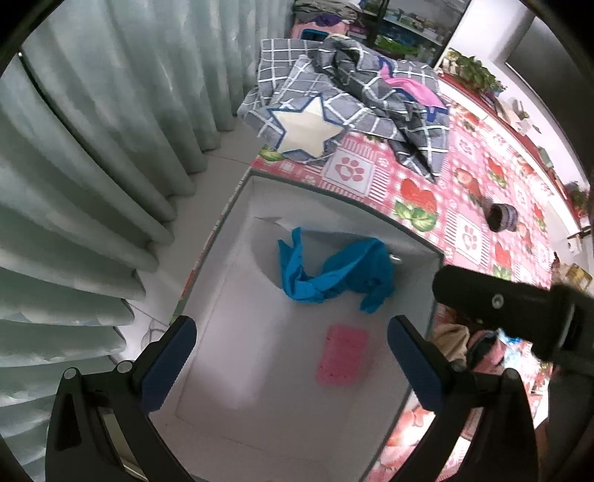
**Give me the direct distance from the spot at pixel x=197, y=393 to the spot at pixel x=398, y=297. Answer in cm. Tell me briefly.**
Close to 26 cm.

**depth from camera for the grey bin at x=238, y=208
Answer in cm. Answer in a sentence.**
It's roughly 20 cm from the lens.

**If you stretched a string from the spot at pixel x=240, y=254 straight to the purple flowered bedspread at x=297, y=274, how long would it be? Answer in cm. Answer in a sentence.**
I don't see a purple flowered bedspread.

**Could you estimate how far the spot at pixel x=339, y=296 is from the camera? Answer in cm. Tell me briefly.**
Close to 26 cm.

**Is there a grey checked blanket in view? Write 1 for yes and 0 for no.**
1

